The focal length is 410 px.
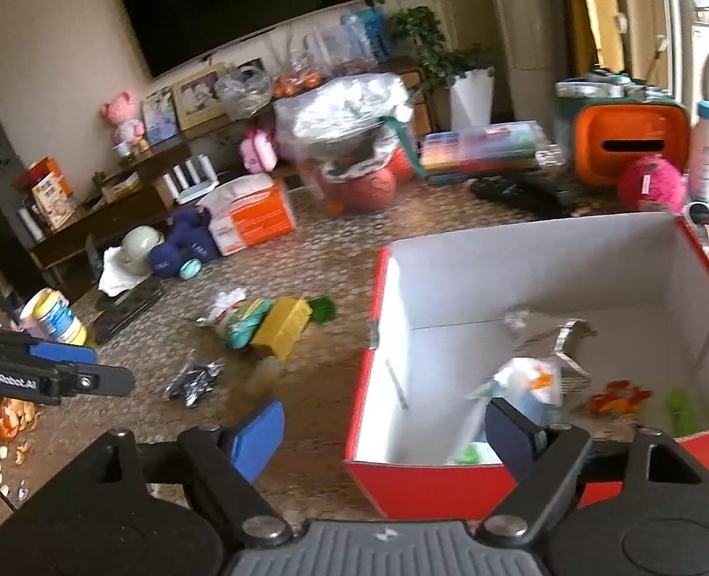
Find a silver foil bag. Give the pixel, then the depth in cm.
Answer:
[571, 339], 31.3 cm

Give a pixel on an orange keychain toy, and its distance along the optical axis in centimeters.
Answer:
(619, 397), 27.8 centimeters

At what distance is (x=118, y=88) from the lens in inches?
73.07

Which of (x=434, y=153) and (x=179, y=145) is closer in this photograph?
(x=434, y=153)

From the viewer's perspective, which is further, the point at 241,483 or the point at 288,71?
the point at 288,71

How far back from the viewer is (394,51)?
5.672 feet

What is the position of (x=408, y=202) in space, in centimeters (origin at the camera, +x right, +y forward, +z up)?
(8.3, 64.2, 13.6)

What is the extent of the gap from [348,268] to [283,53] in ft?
5.674

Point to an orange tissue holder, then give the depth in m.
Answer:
(630, 145), 0.451 m

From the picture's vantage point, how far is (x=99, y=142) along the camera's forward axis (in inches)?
80.55

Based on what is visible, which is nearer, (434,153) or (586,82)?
(586,82)

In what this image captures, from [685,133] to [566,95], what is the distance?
184 millimetres

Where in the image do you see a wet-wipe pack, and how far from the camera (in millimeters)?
(528,386), 265 millimeters

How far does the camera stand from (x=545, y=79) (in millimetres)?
1440

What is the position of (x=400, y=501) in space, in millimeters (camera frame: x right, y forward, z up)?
(28, 238, -136)

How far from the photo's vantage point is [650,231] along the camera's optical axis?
30.0cm

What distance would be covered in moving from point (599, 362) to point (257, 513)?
1.173ft

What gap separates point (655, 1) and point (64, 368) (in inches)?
70.45

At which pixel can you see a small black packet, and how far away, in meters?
[193,380], 0.440 meters

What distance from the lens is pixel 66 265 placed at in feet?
7.456

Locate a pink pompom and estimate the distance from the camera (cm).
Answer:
(652, 184), 40.3 cm

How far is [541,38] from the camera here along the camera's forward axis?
1.326 m

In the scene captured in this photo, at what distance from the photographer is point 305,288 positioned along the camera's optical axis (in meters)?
0.546
